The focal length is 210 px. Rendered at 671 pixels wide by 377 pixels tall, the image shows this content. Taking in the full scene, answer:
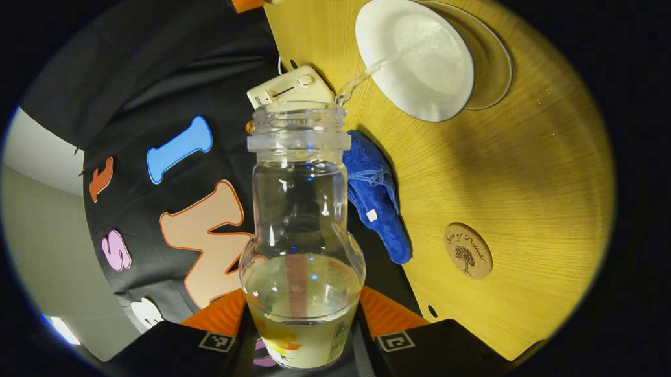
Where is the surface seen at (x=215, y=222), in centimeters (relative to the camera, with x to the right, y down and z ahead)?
(-30.7, 9.9, 46.4)

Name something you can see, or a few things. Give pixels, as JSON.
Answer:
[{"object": "clear glass saucer", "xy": [490, 57]}]

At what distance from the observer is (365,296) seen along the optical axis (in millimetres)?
116

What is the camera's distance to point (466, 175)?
200 mm

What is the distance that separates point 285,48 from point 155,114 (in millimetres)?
434

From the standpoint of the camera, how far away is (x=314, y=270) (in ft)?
0.277

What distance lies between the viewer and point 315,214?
0.289 ft

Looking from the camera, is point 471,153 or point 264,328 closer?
point 264,328

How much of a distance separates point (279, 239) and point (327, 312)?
4.7 centimetres

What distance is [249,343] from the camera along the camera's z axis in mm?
73

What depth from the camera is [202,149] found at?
48.4 centimetres

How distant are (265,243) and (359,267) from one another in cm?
4.9

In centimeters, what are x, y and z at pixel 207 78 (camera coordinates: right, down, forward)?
(-33.9, -36.3, 42.2)

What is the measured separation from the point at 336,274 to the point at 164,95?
26.09 inches

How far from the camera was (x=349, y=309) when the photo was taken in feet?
0.292

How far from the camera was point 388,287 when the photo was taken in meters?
0.514

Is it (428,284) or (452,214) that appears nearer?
(452,214)

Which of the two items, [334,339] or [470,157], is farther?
[470,157]
